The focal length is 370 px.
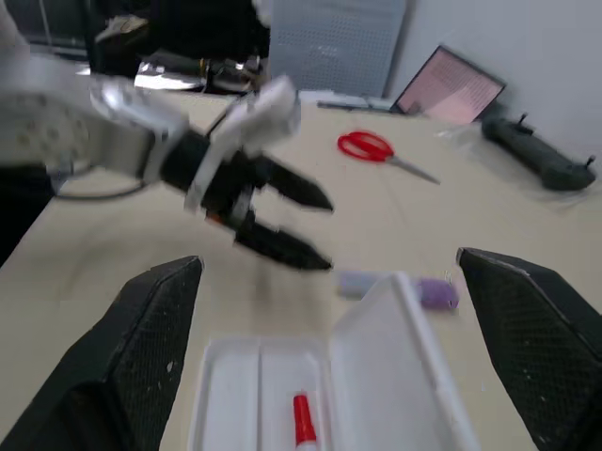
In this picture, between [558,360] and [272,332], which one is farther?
[272,332]

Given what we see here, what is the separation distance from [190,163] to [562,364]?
0.819 feet

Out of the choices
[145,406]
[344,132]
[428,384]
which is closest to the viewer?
[145,406]

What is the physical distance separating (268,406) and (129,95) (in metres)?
0.233

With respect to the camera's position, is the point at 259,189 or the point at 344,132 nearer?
the point at 259,189

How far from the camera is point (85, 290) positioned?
0.298 meters

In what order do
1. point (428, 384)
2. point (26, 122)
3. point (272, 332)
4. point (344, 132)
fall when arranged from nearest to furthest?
point (428, 384)
point (26, 122)
point (272, 332)
point (344, 132)

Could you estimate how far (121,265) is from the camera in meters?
0.322

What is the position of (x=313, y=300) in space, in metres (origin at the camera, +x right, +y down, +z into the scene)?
(0.015, 0.065, 0.324)

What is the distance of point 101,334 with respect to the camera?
0.062 meters

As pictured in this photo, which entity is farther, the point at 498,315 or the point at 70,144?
the point at 70,144

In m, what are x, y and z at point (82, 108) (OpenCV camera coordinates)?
(-0.137, -0.075, 0.234)

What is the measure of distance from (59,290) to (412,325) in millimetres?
270

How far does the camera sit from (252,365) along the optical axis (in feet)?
0.873

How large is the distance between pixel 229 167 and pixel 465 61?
929mm

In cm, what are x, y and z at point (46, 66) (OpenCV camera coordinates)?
(-16.0, -10.3, 23.5)

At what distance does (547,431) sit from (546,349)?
1.5cm

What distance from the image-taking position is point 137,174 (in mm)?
269

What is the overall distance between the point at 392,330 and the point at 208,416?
128 mm

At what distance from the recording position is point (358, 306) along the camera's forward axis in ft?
0.828

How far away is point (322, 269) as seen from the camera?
29.6 centimetres

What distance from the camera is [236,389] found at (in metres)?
0.250

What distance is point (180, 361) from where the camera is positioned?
8.3 centimetres
